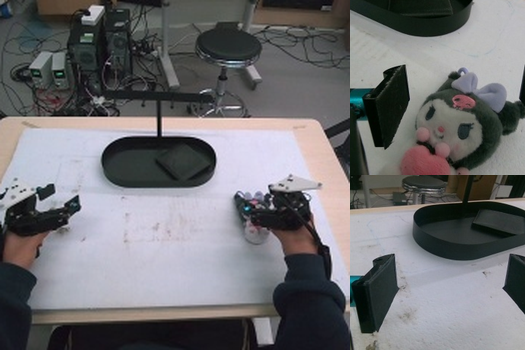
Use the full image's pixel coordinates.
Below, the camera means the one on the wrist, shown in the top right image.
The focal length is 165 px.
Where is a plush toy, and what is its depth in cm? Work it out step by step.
Pixel: (461, 126)
Edges: (423, 104), (485, 160)
Size in pixels = sqrt((485 - 423)^2 + (160 - 104)^2) = 84 px
True size: about 6.1 cm
Distance from the camera = focal length * true size / size in pixels = 165 * 6.1 / 84 = 12.0 cm
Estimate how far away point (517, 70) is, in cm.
21.8
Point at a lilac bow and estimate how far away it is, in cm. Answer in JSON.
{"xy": [480, 90], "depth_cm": 14.2}
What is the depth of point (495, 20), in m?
0.278
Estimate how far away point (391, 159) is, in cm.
14.4
